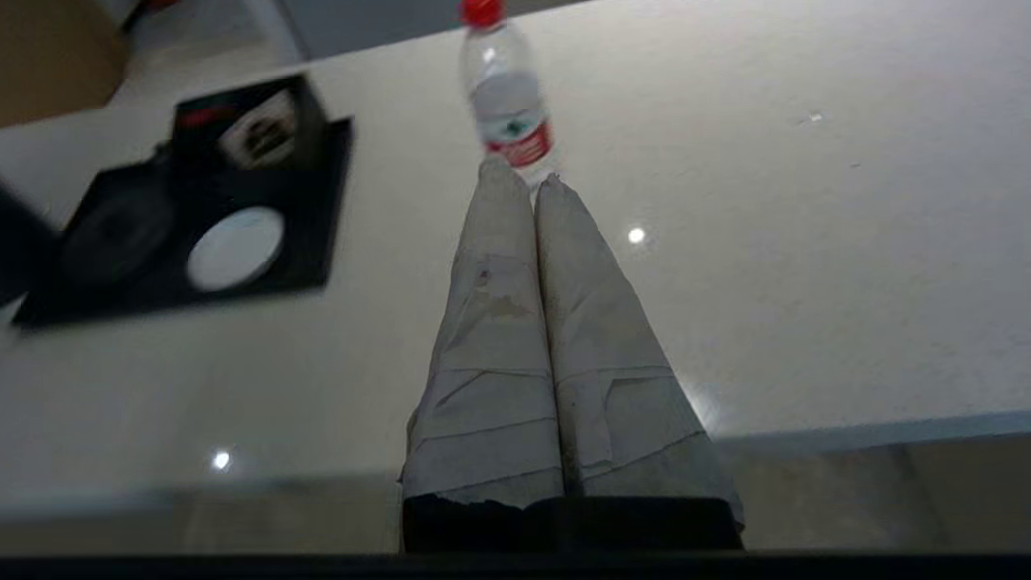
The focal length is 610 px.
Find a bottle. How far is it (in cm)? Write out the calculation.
Position in the image: (502, 96)
Opposite edges: (466, 96), (536, 75)
Apparent size = √((536 − 466)² + (96 − 75)²) = 73 px
True size ≈ 6.1 cm
Depth = focal length × true size ÷ apparent size = 610 × 6.1 ÷ 73 = 51.0 cm
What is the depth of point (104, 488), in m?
0.507
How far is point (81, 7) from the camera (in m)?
2.394
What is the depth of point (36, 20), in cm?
205.2
